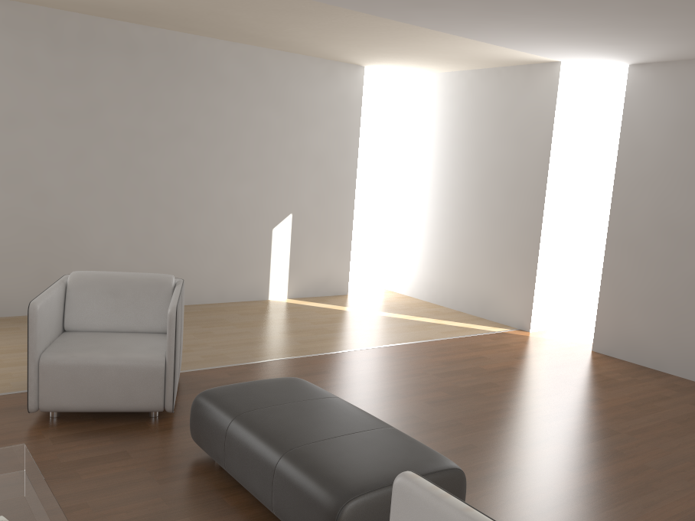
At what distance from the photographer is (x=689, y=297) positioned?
5.38 m

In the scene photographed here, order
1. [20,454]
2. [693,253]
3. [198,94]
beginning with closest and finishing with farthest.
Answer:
[20,454]
[693,253]
[198,94]

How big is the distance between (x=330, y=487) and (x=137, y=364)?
1642 mm

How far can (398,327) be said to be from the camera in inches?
255

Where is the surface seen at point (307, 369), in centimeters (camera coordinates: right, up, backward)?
(-29, -80, -493)

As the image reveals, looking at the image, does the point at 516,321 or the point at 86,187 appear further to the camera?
the point at 516,321

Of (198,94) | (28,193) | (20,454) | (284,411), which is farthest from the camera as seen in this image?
(198,94)

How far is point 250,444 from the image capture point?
9.45ft

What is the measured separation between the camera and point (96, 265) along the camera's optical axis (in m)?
6.18

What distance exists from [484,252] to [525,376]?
2182mm

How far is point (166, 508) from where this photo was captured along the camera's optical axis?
113 inches

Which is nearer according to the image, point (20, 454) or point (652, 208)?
point (20, 454)

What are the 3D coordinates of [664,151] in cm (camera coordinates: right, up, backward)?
(258, 89, -553)

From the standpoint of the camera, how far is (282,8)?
5.02 m

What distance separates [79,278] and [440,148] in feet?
15.0

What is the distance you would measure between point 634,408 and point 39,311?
3782mm

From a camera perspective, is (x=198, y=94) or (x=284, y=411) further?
(x=198, y=94)

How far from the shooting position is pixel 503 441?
3.86 m

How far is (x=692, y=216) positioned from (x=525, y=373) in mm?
1828

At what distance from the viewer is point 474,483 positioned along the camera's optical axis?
3.29 meters

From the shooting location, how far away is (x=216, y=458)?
3150 mm

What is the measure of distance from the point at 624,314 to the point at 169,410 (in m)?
3.98

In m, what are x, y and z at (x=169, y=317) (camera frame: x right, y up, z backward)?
(-0.96, -0.31, -3.68)
